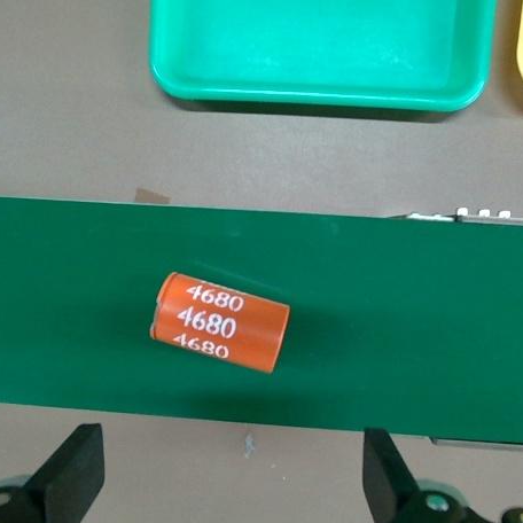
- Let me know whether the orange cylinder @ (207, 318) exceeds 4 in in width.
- No
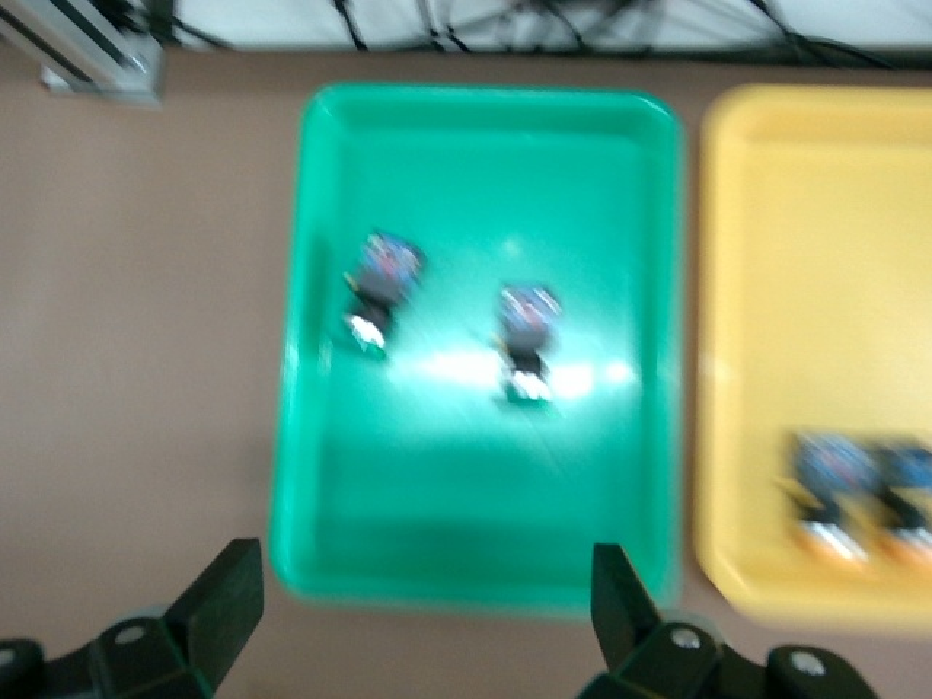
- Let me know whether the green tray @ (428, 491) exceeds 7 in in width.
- Yes
